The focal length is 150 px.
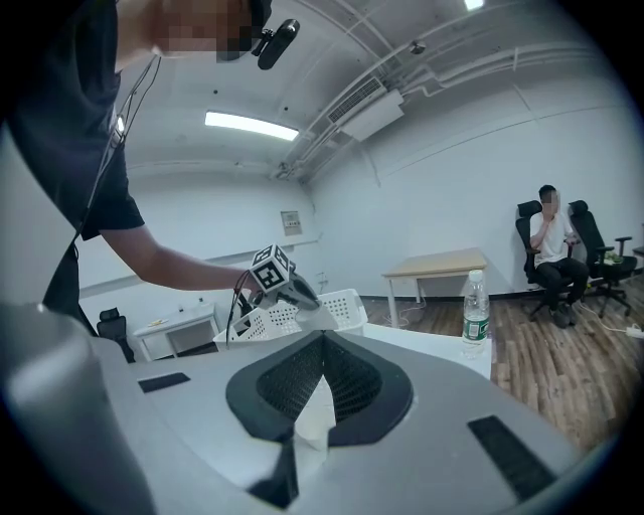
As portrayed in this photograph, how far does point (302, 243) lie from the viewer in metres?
3.446

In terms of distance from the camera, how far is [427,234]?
199.2 centimetres

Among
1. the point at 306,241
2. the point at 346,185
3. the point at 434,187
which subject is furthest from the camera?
the point at 306,241

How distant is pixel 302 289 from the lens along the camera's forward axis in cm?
40.5

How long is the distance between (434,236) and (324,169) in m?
2.649

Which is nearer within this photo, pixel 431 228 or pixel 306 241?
pixel 431 228

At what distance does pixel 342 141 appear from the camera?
259.3cm

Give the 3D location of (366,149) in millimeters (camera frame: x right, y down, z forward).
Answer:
(790, -1957, 2383)

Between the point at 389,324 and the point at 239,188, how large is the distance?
3.500 m

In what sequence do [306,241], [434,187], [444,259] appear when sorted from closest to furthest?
[444,259] < [434,187] < [306,241]

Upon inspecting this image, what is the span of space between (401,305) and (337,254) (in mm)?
1689

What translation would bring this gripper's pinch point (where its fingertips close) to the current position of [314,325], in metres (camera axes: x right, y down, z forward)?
(-0.014, 0.113, 0.246)

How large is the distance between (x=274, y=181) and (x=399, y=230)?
281.0 cm

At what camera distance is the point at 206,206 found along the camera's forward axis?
225.7cm

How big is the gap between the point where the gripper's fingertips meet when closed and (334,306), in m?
0.410

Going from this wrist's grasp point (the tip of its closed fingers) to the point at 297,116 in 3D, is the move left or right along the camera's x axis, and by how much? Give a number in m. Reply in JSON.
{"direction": "left", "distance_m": 0.422}

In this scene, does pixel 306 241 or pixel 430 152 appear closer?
pixel 430 152

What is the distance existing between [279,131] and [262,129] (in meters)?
0.231

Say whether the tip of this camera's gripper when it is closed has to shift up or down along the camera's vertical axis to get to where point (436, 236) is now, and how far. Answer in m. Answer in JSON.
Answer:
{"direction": "up", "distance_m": 0.343}

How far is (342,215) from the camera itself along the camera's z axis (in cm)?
309.5

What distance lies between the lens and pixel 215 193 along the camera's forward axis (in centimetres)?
236.8

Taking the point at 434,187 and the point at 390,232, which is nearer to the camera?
the point at 434,187

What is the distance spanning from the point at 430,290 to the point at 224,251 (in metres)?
3.442

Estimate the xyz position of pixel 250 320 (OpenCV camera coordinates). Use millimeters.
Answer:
(-234, 203, 441)

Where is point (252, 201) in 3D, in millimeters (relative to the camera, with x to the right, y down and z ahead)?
(-1425, -1111, 2803)

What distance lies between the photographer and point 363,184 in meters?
2.594

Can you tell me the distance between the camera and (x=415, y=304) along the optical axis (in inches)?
85.41
